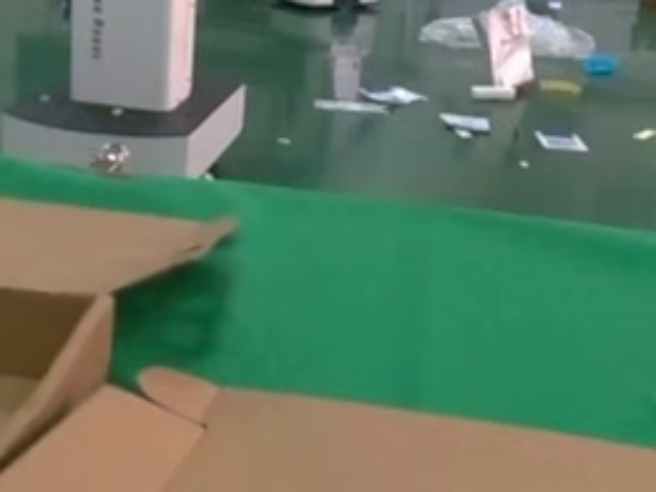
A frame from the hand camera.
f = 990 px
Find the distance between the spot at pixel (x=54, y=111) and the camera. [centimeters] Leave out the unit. 254.8
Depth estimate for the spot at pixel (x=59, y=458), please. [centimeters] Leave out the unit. 36.9
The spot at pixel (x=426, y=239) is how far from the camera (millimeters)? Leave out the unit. 726
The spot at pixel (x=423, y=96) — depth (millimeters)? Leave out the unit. 4062
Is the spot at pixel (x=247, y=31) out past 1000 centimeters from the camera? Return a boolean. False
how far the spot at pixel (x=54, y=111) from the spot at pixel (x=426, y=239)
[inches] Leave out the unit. 79.4
